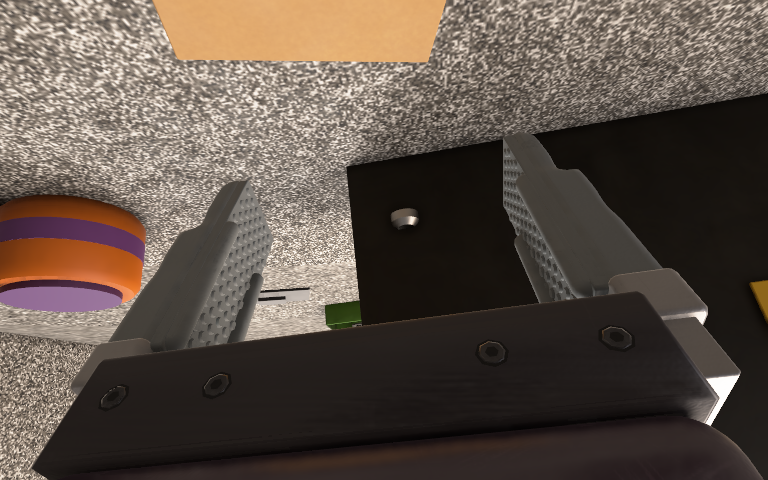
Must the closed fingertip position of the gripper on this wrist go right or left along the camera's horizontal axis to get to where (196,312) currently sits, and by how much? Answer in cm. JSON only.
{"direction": "left", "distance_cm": 4.4}

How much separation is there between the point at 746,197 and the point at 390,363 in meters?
0.833

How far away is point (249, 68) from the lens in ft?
1.729

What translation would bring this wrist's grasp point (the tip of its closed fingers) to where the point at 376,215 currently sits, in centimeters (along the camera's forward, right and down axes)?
(57.4, -1.1, -2.6)

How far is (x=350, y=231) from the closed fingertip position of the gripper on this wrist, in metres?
0.918

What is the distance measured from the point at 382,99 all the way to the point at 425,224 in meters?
0.221

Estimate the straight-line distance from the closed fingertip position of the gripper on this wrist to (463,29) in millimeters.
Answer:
445

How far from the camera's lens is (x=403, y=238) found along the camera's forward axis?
705mm

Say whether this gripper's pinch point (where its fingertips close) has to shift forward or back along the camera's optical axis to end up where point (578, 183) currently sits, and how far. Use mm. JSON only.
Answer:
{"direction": "back", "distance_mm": 45}

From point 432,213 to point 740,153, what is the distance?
0.520 meters

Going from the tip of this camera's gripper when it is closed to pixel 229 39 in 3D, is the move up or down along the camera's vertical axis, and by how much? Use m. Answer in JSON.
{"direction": "up", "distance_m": 0.145}

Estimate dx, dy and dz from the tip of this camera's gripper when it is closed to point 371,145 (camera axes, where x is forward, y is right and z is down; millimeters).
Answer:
(566, -20, -148)

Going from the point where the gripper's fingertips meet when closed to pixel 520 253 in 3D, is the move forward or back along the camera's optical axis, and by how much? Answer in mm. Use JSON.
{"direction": "back", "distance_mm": 26}

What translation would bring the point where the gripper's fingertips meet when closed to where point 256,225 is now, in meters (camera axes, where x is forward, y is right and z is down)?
(-0.004, -0.045, 0.013)

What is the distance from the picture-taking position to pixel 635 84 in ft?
2.129

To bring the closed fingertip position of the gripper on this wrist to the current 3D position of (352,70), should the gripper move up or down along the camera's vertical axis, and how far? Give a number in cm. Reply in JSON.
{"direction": "up", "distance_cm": 21.1}

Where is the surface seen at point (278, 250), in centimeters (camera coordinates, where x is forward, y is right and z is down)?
(113.1, -29.2, 2.9)

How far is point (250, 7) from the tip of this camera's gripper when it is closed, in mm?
243

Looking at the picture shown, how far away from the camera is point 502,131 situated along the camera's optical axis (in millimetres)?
726

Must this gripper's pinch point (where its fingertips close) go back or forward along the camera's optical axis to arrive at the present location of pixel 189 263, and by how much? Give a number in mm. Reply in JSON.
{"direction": "back", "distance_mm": 42}
